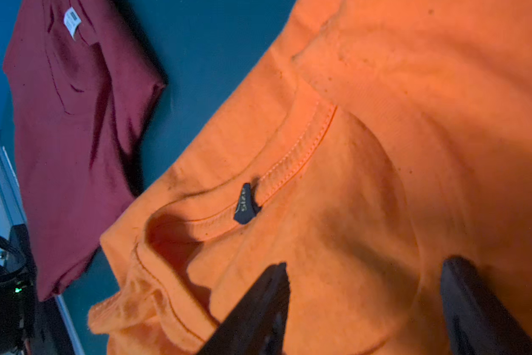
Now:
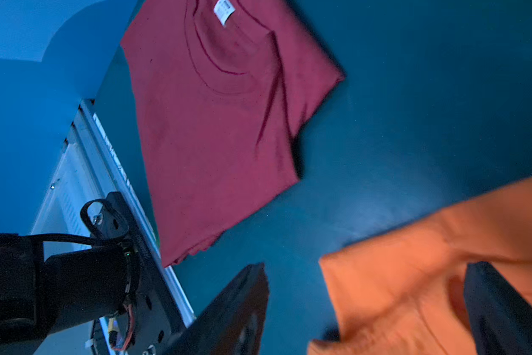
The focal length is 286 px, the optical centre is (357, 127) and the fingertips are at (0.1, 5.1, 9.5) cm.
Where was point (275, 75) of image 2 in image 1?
[100, 90]
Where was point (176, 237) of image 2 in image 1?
[46, 268]
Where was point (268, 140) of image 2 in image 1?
[99, 161]
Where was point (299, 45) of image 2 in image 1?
[117, 54]
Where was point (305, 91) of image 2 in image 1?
[124, 105]
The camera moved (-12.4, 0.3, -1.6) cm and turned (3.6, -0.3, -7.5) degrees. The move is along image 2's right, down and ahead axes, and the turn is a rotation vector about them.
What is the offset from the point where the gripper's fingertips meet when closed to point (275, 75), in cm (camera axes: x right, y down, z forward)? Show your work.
Match in image 1: (100, 90)
Lens distortion: small
Corrected for the turn = (100, 90) rotated by (-3.6, 0.3, 7.5) degrees = (111, 76)
Parallax in x = 111 − 275 = -164 px
Pixels from centre = 111 − 357 = -246 px
Depth = (focal length × move right − pixels from centre × move ahead) / parallax = (286 × (-12.4) − (-246) × (-1.6)) / (-164) = (-3546.4 − 393.6) / (-164) = -3940 / (-164) = 24.0 cm
Right of the camera ≈ -6.9 cm
Down from the camera ≈ -4.1 cm
Offset = (right, down, depth) − fingertips = (-6.9, -4.1, 24.0) − (0.1, 5.1, 9.5) = (-7.0, -9.2, 14.5) cm
Between the fingers? no
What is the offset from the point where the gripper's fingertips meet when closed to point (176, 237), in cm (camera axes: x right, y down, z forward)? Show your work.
Match in image 1: (46, 268)
Lens distortion: small
Corrected for the turn = (46, 268) rotated by (-3.6, 0.3, 7.5) degrees = (23, 247)
Parallax in x = 23 − 176 = -153 px
Pixels from centre = 23 − 357 = -334 px
Depth = (focal length × move right − pixels from centre × move ahead) / parallax = (286 × (-12.4) − (-334) × (-1.6)) / (-153) = (-3546.4 − 534.4) / (-153) = -4080.8 / (-153) = 26.7 cm
Right of the camera ≈ -16.9 cm
Down from the camera ≈ 9.5 cm
Offset = (right, down, depth) − fingertips = (-16.9, 9.5, 26.7) − (0.1, 5.1, 9.5) = (-17.0, 4.4, 17.2) cm
Between the fingers? no
